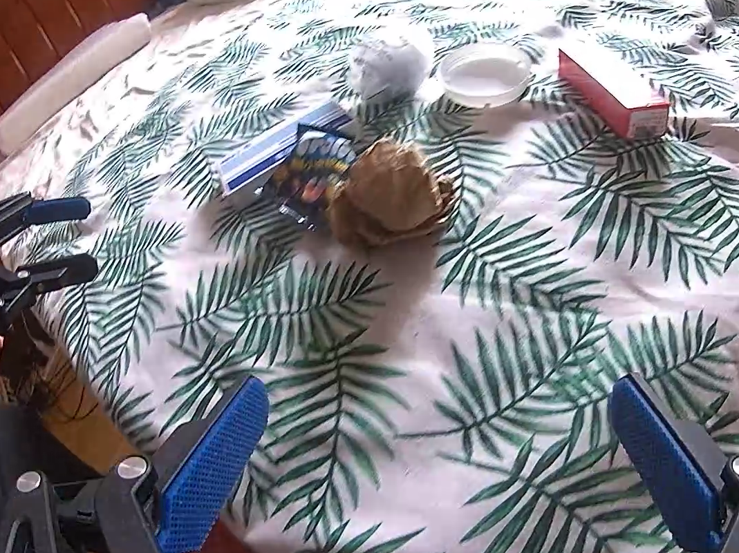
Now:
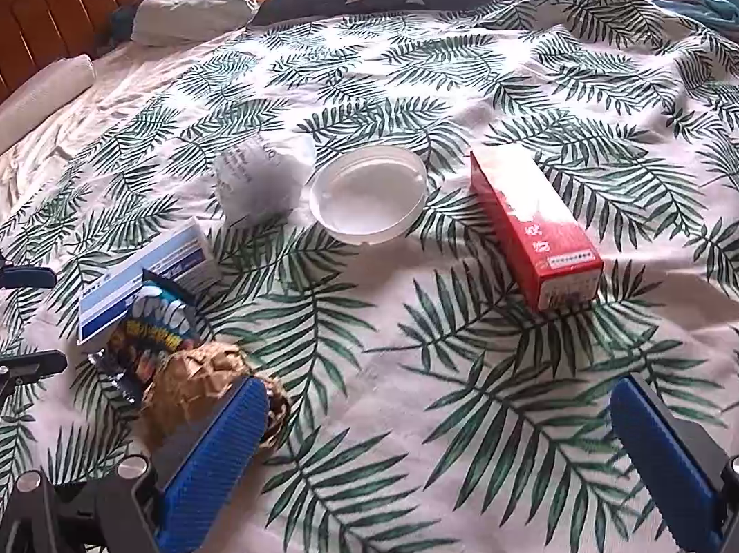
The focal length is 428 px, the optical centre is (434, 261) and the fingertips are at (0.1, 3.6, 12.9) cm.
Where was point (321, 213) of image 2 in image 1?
[448, 86]
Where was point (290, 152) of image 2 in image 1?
[417, 44]
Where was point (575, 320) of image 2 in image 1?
[653, 147]
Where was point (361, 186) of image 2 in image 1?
[473, 72]
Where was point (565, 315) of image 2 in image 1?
[645, 144]
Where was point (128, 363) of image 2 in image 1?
[291, 193]
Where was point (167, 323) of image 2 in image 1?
[335, 154]
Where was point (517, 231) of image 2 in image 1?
[605, 88]
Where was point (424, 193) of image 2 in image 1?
[526, 76]
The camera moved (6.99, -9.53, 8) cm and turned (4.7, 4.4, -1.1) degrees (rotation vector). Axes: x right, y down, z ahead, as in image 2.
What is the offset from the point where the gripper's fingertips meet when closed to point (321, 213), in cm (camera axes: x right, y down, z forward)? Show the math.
Match in image 1: (448, 86)
Lens distortion: small
With the camera's turn undone = (448, 86) rotated by (-4.7, -4.4, 1.1) degrees = (418, 126)
Shift in x = 418 − 321 = 97 px
Pixels from centre = 418 − 434 = -16 px
Depth = (focal length × move right − pixels from centre × move ahead) / shift = (428 × 6.99 − (-16) × 8) / 97 = (2991.72 − (-128)) / 97 = 3119.72 / 97 = 32.2 cm
Right of the camera ≈ -8.8 cm
Down from the camera ≈ -3.8 cm
From the fingertips = (right, down, depth) − fingertips = (-8.8, -3.8, 32.2) − (0.1, 3.6, 12.9) = (-8.9, -7.4, 19.3) cm
If I closed now, would that point be between the fingertips? no
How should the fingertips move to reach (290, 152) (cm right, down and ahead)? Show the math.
Match in image 1: (417, 44)
Lens distortion: too large to triangulate
Depth ≈ 30.9 cm
Right of the camera ≈ -11.2 cm
Down from the camera ≈ -8.4 cm
From the fingertips = (right, down, depth) − fingertips = (-11.2, -8.4, 30.9) − (0.1, 3.6, 12.9) = (-11.3, -12.0, 18.0) cm
If I closed now, would that point be between the fingertips? no
